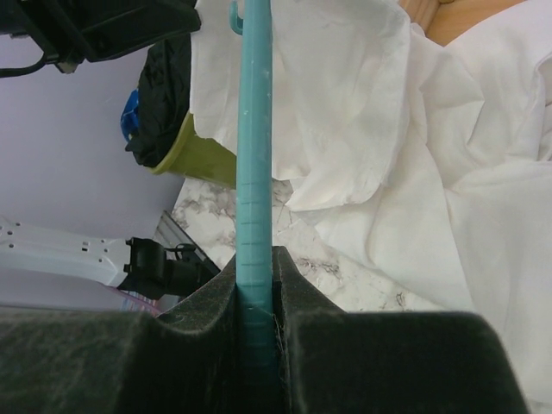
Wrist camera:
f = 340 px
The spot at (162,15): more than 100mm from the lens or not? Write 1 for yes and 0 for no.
1

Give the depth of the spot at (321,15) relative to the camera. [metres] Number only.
0.250

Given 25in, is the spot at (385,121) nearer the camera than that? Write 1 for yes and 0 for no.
1

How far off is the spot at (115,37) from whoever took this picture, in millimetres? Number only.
241

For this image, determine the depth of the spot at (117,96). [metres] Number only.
0.725

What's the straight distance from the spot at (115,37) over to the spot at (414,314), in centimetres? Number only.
27.9

